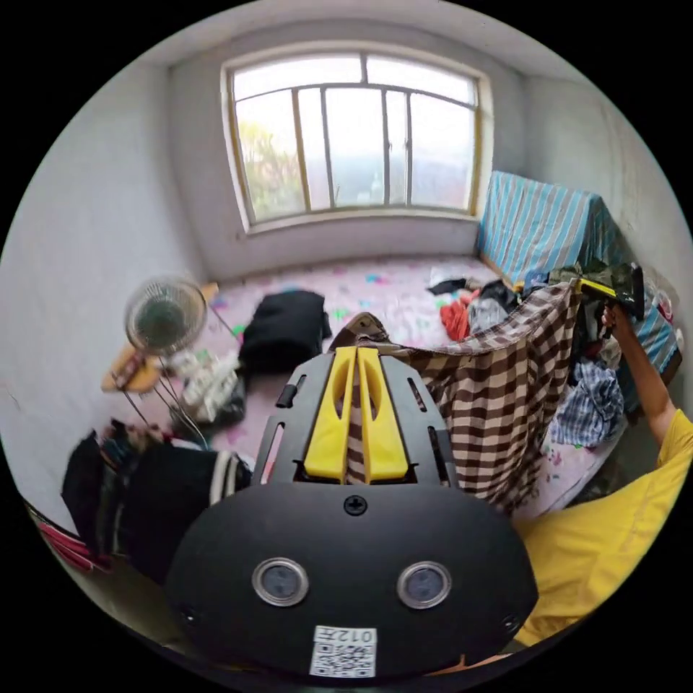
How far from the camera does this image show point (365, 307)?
1.44 meters

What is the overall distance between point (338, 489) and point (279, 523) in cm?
1.9

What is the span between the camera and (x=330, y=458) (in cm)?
6.6

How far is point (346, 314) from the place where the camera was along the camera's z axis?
4.554 ft

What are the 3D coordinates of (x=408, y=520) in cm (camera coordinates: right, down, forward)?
(1.6, 4.5, 4.2)

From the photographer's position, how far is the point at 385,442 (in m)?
0.07

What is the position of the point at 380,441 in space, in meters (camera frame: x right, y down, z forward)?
(0.012, 0.033, 0.071)

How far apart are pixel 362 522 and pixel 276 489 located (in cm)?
2.6

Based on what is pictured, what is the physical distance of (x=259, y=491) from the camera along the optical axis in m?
0.05

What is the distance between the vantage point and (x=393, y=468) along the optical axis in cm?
6.3

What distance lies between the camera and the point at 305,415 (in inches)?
3.13

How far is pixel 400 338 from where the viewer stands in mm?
1213

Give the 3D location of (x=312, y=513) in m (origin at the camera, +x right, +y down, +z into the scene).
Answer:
(-0.010, 0.043, 0.044)

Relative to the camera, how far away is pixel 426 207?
1.88m
